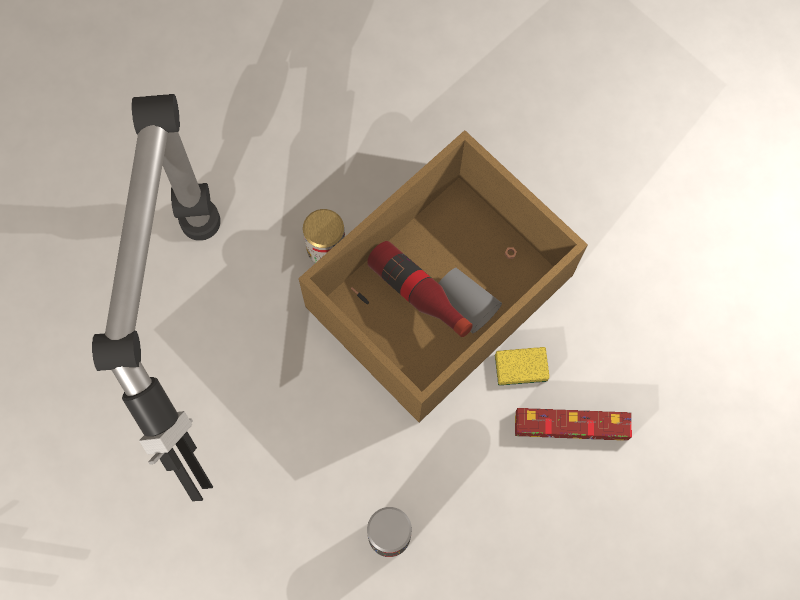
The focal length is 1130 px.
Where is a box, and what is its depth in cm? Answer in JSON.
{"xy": [573, 424], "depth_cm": 198.0}
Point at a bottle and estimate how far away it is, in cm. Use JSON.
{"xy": [416, 286], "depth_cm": 199.4}
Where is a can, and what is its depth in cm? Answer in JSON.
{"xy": [322, 232], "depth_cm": 200.2}
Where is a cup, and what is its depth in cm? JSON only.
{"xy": [469, 298], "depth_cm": 200.5}
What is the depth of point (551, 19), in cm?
225.7
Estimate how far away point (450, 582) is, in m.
1.933
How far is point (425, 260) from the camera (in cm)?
210.1
